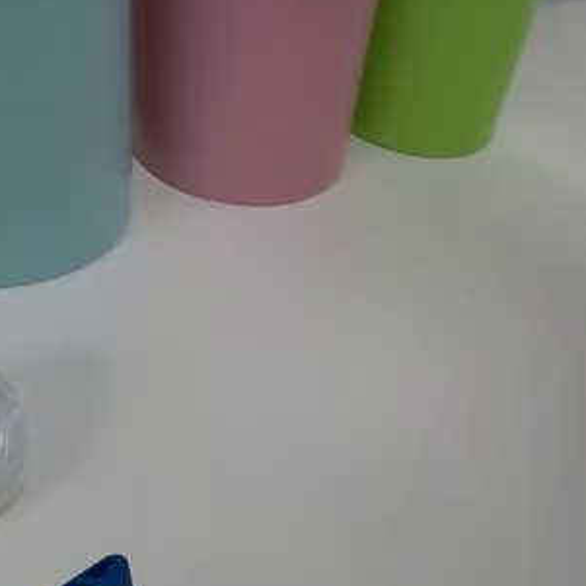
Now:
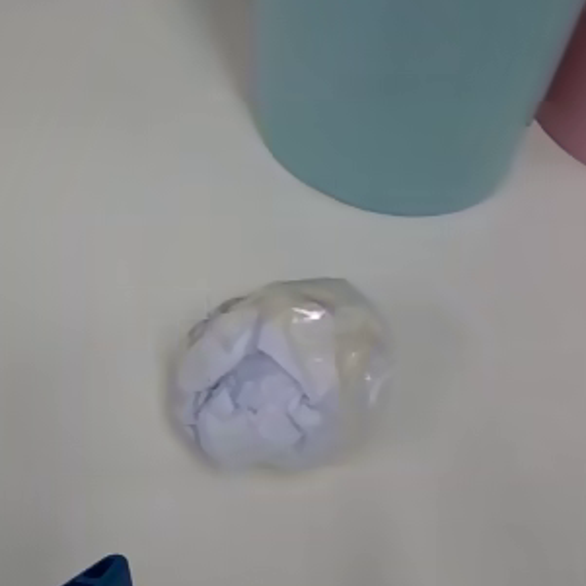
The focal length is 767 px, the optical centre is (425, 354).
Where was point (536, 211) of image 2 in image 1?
[161, 245]
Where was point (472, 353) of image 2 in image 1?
[115, 381]
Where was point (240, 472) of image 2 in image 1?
out of view
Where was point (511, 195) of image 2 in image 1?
[133, 238]
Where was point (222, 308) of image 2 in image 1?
out of view
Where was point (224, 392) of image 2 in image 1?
out of view
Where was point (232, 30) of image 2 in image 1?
out of view
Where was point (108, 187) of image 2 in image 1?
out of view
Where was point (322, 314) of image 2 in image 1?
out of view
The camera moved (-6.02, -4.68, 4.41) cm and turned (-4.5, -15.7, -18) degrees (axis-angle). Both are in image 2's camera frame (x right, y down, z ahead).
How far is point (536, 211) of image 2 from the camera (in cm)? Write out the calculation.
In image 1: (161, 245)
Lens distortion: small
With the camera's turn undone = (161, 245) rotated by (4.5, 15.7, 18) degrees = (429, 148)
Parallax in x = 429 - 536 = -107 px
Pixels from centre = 429 - 425 = 4 px
Depth = (focal length * move right - pixels from centre * move ahead) / parallax = (767 * (-6.02) - 4 * 4.41) / (-107) = (-4617.34 - 17.64) / (-107) = -4634.98 / (-107) = 43.3 cm
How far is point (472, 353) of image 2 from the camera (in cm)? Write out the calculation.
In image 1: (115, 381)
Lens distortion: small
With the camera's turn undone = (115, 381) rotated by (4.5, 15.7, 18) degrees = (352, 262)
Parallax in x = 352 - 472 = -120 px
Pixels from centre = 352 - 425 = -73 px
Depth = (focal length * move right - pixels from centre * move ahead) / parallax = (767 * (-6.02) - (-73) * 4.41) / (-120) = (-4617.34 - (-321.93)) / (-120) = -4295.41 / (-120) = 35.8 cm
